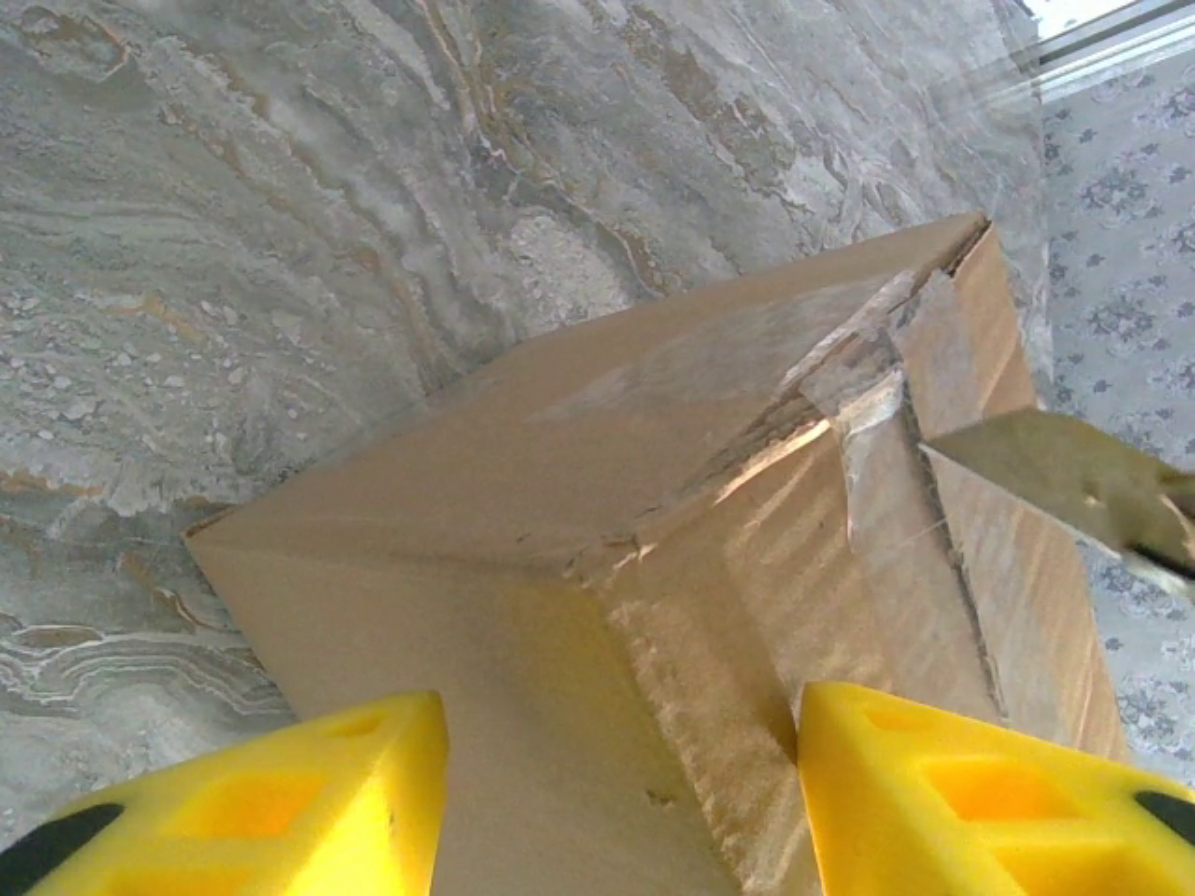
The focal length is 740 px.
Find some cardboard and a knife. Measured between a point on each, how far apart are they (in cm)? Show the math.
Cardboard: pixel (678, 514), depth ≈ 8.0 cm
Knife: pixel (1123, 499), depth ≈ 8.2 cm
Offset in the image plane ≈ 5.1 cm
Depth offset = 8.2 - 8.0 = 0.2 cm
Distance = √(offset in the image plane² + depth offset²) = √(5.1² + 0.2²) = 5.1 cm
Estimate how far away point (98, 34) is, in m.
0.188
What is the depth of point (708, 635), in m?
0.082
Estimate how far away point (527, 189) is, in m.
0.274
